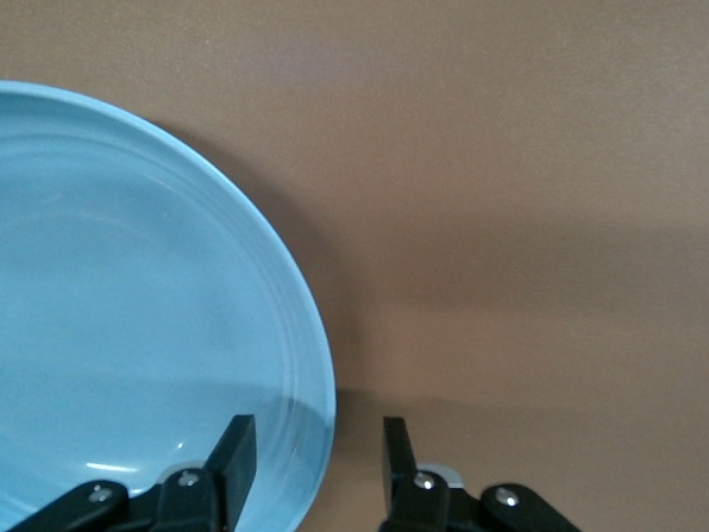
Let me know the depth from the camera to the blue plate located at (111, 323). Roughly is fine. 17 cm
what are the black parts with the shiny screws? They're the gripper's fingers.
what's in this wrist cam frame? A light blue round dish, partly cut off at the left edge, sits on a plain brown surface with two black gripper fingers at the bottom.
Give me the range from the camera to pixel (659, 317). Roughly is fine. 17 cm
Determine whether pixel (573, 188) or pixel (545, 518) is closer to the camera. pixel (545, 518)
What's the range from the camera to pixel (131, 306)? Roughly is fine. 17 cm
